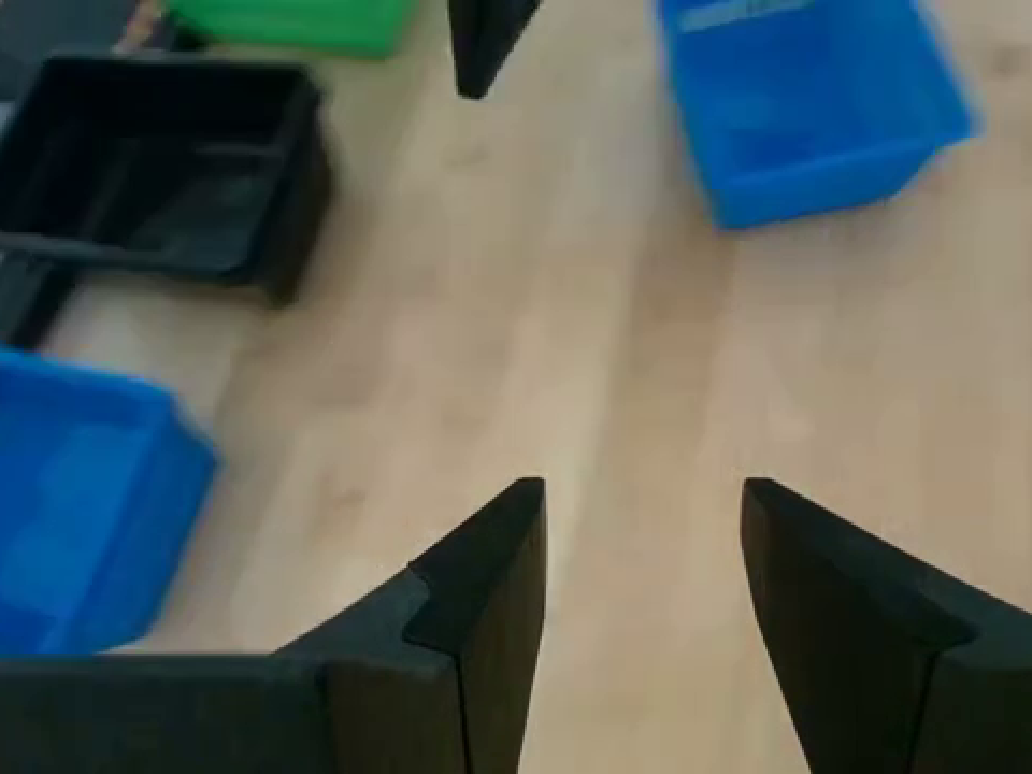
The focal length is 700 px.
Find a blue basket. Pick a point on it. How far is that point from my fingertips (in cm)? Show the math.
Where the fingertips would meet: pixel (644, 515), depth ~ 11.0 cm
Blue basket: pixel (820, 97), depth ~ 36.2 cm
Ahead = object depth - fingertip depth = 36.2 - 11.0 = 25.2 cm
Right of the fingertips ~ 11.6 cm
Down from the fingertips ~ -17.4 cm
Total distance = sqrt(ahead**2 + right**2 + down**2) = sqrt(25.2**2 + 11.6**2 + (-17.4)**2) = 32.7 cm
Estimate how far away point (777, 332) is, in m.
0.32
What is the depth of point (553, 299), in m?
0.34
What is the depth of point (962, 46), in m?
0.36
